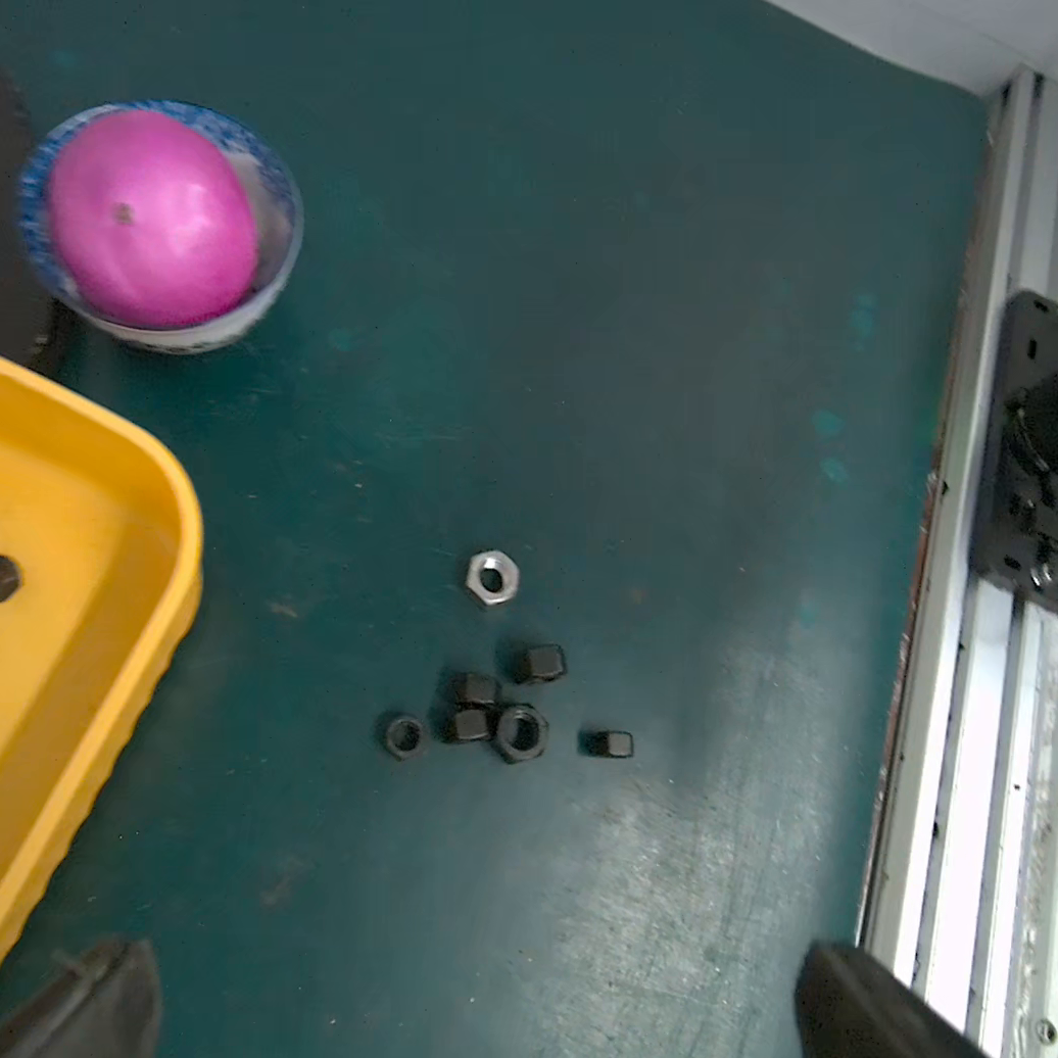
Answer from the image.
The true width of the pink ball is 7.7 centimetres.
